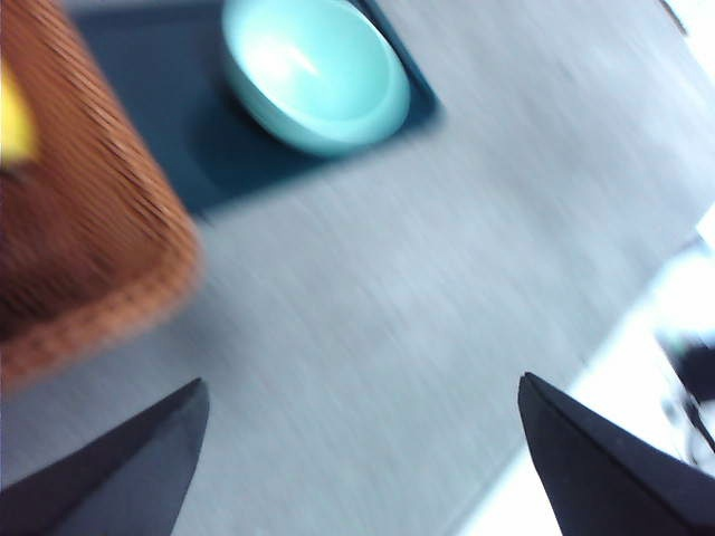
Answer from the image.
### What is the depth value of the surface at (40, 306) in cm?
25.2 cm

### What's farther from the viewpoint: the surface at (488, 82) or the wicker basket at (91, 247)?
The surface at (488, 82)

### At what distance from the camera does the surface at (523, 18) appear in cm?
59.1 cm

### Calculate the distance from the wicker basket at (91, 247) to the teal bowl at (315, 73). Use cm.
21.6 cm

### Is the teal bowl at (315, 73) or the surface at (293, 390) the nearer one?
The surface at (293, 390)

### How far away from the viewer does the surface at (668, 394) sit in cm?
47.2 cm

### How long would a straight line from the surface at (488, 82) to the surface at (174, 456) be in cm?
49.7 cm

